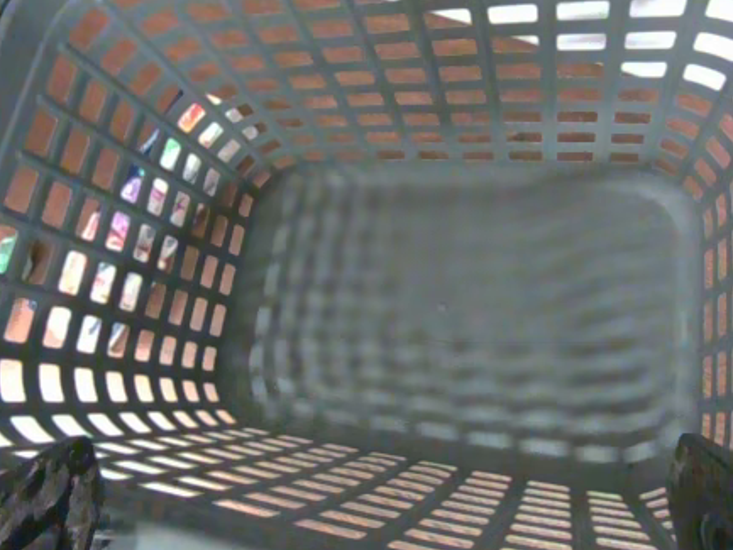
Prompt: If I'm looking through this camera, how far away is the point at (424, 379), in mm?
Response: 415 mm

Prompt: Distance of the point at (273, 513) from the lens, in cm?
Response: 20.8 cm

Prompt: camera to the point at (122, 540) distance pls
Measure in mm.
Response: 187 mm

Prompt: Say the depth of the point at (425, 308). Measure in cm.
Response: 43.0 cm

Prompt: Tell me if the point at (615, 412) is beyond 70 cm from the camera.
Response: No

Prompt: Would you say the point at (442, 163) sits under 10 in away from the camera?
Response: No

